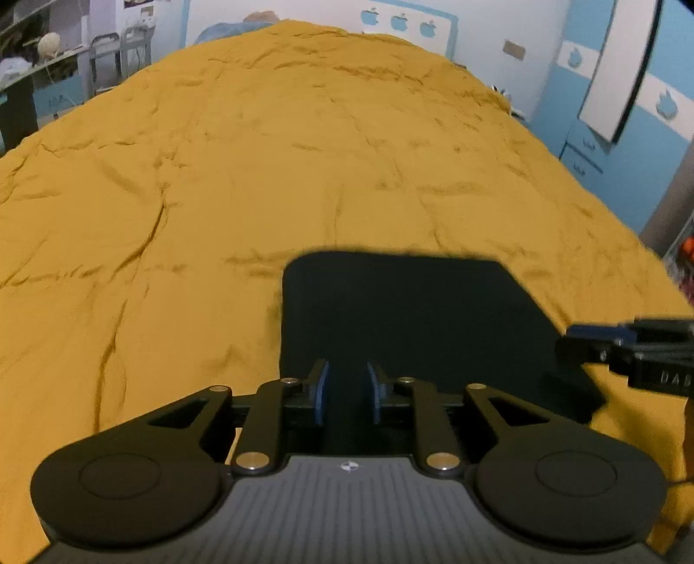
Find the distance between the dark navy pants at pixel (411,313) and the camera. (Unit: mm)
Approximately 227 mm.

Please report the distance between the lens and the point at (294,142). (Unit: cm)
Maybe 49.1 cm.

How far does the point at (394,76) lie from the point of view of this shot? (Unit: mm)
The point at (394,76) sits about 1024 mm away.

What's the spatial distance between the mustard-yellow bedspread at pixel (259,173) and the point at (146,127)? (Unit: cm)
About 31.9 cm, straight-line.

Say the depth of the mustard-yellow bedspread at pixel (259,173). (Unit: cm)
Around 40.8 cm.

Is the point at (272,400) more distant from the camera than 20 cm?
No.

